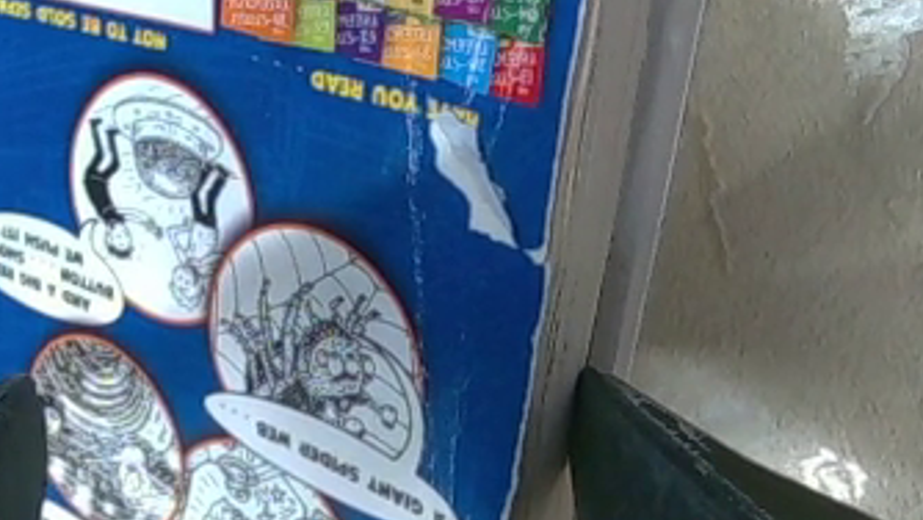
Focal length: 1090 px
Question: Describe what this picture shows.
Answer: A worn blue book with cartoon drawings in ovals on its cover appears upside down beside a beige surface, with dark gripper fingers at the lower edges.

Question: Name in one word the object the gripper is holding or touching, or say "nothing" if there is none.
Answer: Book

Question: Camera-to-blue book located at (263, 225) range? I need it in millimetres. Leave out the unit.
Answer: 150

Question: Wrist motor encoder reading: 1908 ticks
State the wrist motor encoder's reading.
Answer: The wrist motor encoder reads 1908 ticks.

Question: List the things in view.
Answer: Blue book, dark gripper fingers, beige surface

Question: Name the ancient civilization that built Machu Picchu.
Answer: Machu Picchu was built by the Inca civilization.

